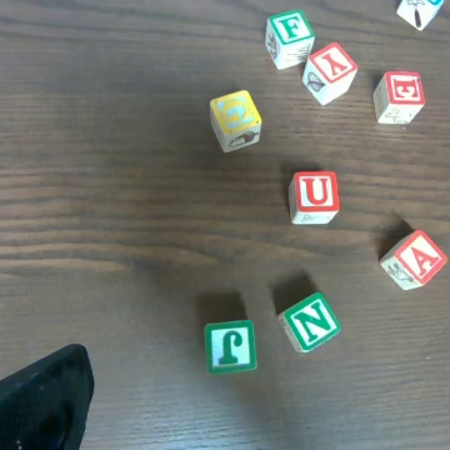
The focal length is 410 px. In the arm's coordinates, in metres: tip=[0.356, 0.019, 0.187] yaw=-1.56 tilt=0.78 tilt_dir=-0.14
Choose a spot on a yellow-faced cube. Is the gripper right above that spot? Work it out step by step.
Yellow-faced cube: at (235, 113)
Spot straight below the gripper: (245, 362)
Gap right in the picture ≈ -0.014 m
Gap up in the picture ≈ 0.172 m
Picture right, in the arm's axes = (cos(yaw), sin(yaw)) = (cos(-1.56), sin(-1.56)) = (0.011, -1.000)
Picture up, in the arm's axes = (-sin(yaw), cos(yaw)) = (1.000, 0.011)
Move = gap right × picture right + gap up × picture up = -0.014 × (0.011, -1.000) + 0.172 × (1.000, 0.011) = (0.172, 0.016) m
Goal = tip + move = (0.356, 0.019) + (0.172, 0.016) = (0.528, 0.035) m
Distance to move = √(0.172² + 0.016²) = 0.173 m
Lined up (within 0.02 m)? 0.173 ≥ 0.02, so no
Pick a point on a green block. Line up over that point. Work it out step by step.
Green block: at (229, 335)
Spot straight below the gripper: (245, 362)
Gap right in the picture ≈ -0.011 m
Gap up in the picture ≈ 0.016 m
Picture right, in the arm's axes = (cos(yaw), sin(yaw)) = (cos(-1.56), sin(-1.56)) = (0.011, -1.000)
Picture up, in the arm's axes = (-sin(yaw), cos(yaw)) = (1.000, 0.011)
Move = gap right × picture right + gap up × picture up = -0.011 × (0.011, -1.000) + 0.016 × (1.000, 0.011) = (0.016, 0.011) m
Goal = tip + move = (0.356, 0.019) + (0.016, 0.011) = (0.372, 0.030) m
Distance to move = √(0.016² + 0.011²) = 0.019 m
Lined up to begin with (within 0.02 m)? 0.019 < 0.02, so yes
